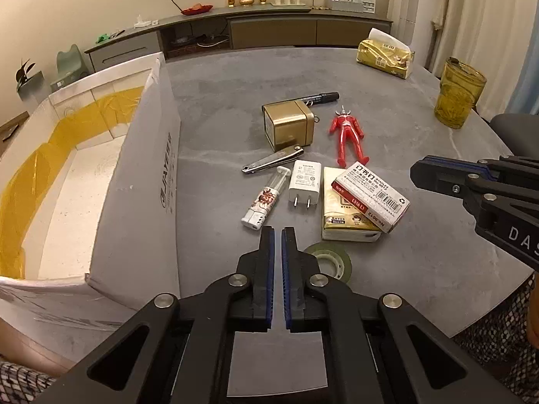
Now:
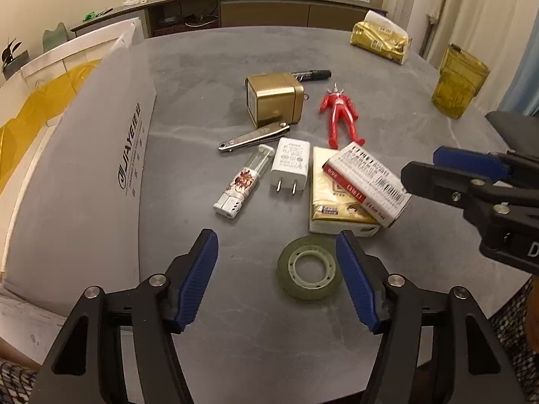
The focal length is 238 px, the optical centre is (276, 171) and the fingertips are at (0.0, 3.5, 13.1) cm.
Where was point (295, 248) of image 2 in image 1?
[310, 252]
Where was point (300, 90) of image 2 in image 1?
[310, 116]
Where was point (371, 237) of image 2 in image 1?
[375, 241]
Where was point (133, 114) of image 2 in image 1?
[166, 143]
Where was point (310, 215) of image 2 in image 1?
[322, 225]
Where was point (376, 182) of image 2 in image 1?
[377, 195]
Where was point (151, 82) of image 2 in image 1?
[175, 110]
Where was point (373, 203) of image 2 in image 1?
[374, 213]
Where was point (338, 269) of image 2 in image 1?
[346, 269]
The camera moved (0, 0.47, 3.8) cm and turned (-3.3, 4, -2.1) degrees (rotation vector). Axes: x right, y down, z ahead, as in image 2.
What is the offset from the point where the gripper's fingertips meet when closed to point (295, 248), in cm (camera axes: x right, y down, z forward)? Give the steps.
In image 1: (310, 252)
Lens distortion: too large to triangulate
Estimated depth ≈ 17.0 cm
Right of the camera ≈ 1.4 cm
Down from the camera ≈ 5.7 cm
From the fingertips = (right, down, depth) − fingertips = (1.4, 5.7, 17.0) − (0.0, 3.5, 13.1) = (1.4, 2.2, 3.9) cm
Between the fingers? no
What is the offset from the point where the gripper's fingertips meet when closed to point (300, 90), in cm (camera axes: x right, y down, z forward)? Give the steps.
In image 1: (310, 116)
Lens distortion: too large to triangulate
Estimated depth ≈ 23.6 cm
Right of the camera ≈ 2.4 cm
Down from the camera ≈ -8.4 cm
From the fingertips = (right, down, depth) − fingertips = (2.4, -8.4, 23.6) − (0.0, 3.5, 13.1) = (2.4, -11.9, 10.5) cm
Between the fingers? no
